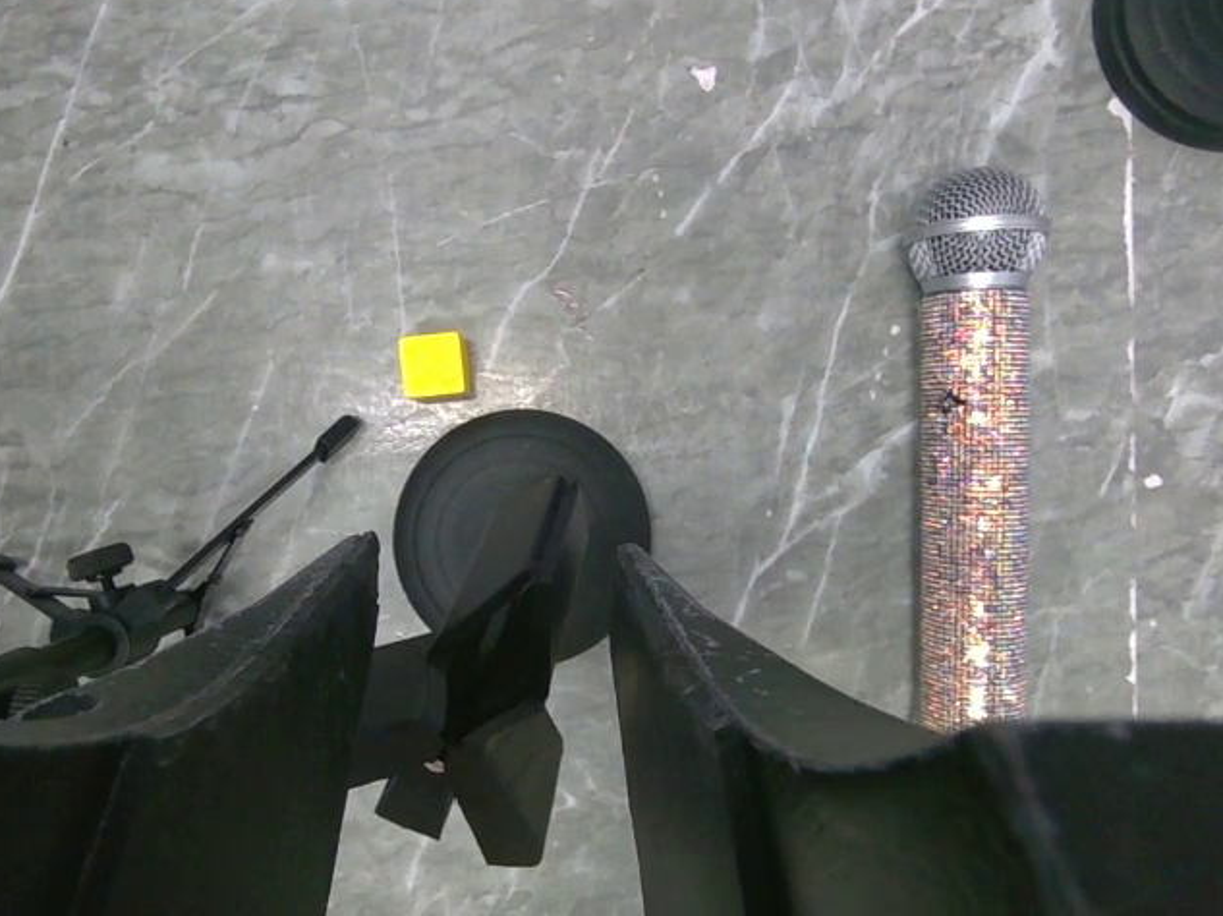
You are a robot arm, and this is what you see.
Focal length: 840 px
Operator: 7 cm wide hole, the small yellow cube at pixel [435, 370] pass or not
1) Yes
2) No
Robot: 1) Yes
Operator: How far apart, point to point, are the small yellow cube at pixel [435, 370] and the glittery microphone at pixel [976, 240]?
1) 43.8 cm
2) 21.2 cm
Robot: 2) 21.2 cm
